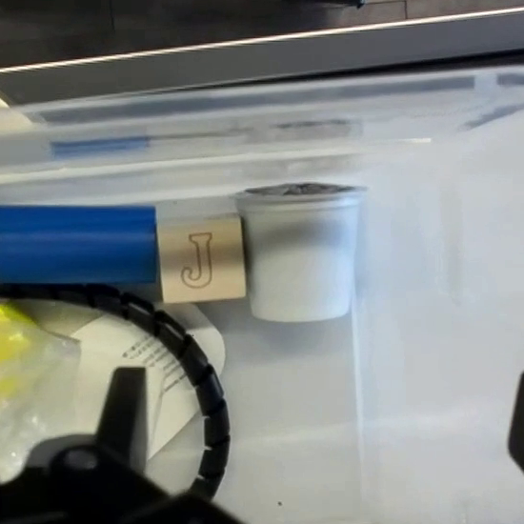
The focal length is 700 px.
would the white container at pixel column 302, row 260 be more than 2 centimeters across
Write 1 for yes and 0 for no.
1
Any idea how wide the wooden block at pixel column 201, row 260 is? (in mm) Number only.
31
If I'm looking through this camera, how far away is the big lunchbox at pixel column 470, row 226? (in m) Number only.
0.292
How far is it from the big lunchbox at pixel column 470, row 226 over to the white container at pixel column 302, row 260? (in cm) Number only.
7.8
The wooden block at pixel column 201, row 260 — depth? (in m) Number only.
0.262
